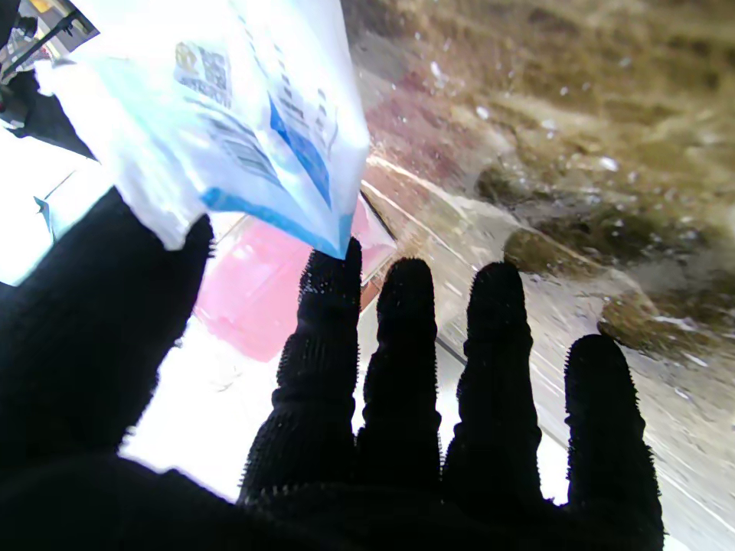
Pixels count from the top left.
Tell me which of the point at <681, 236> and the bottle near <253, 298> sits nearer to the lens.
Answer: The point at <681, 236> is nearer the lens.
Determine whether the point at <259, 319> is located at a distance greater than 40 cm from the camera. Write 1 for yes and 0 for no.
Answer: 0
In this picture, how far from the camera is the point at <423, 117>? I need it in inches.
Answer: Close to 4.0 in.
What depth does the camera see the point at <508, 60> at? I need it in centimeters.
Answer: About 6.6 cm.
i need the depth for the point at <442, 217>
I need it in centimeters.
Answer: 14.7 cm from the camera.
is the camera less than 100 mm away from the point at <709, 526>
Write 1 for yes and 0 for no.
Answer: 0
